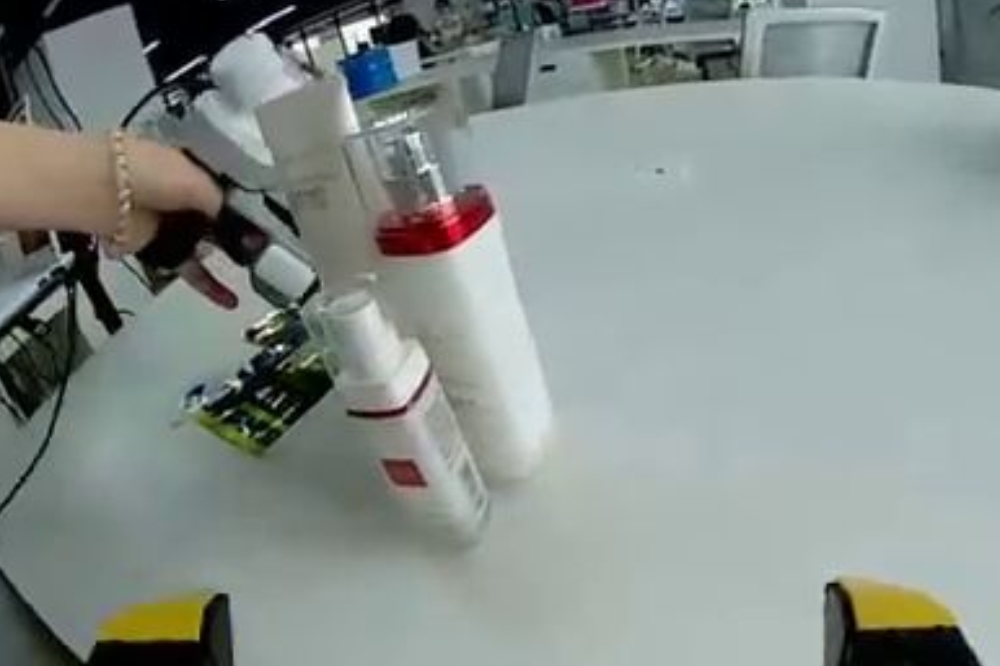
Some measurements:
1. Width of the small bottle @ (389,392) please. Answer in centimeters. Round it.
3 centimeters
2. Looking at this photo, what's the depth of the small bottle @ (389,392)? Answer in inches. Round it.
7 inches
